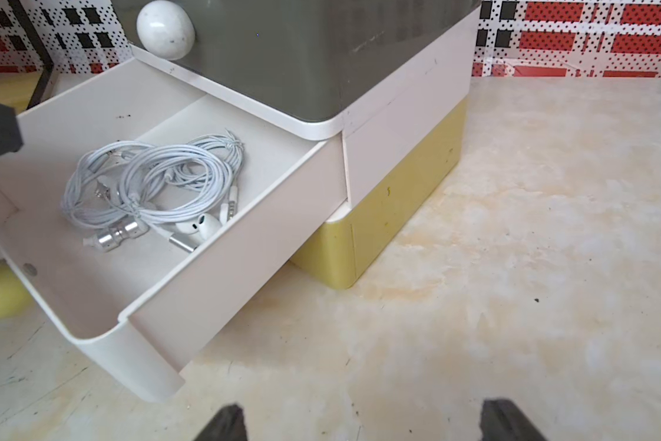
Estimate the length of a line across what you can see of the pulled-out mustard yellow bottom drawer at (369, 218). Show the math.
Actual span ≈ 19.6 cm
Endpoints: (316, 277), (465, 114)
Span in the image = √((465 - 316)² + (277 - 114)²) = 221 px
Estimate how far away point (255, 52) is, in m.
0.201
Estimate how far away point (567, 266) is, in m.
0.317
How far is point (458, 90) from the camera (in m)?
0.335
